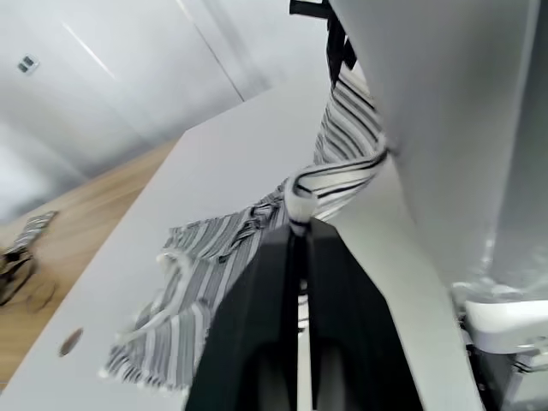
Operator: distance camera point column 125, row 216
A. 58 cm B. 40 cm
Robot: A
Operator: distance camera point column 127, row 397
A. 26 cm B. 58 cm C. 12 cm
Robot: A
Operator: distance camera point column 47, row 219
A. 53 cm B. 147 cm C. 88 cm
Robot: C
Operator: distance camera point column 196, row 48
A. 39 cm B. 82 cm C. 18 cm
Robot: B
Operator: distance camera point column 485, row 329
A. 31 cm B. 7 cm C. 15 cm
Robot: C
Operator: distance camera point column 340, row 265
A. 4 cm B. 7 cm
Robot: B
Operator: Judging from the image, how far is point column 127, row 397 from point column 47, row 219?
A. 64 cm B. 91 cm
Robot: B
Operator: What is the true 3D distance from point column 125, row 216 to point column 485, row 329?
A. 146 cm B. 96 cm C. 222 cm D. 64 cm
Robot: D
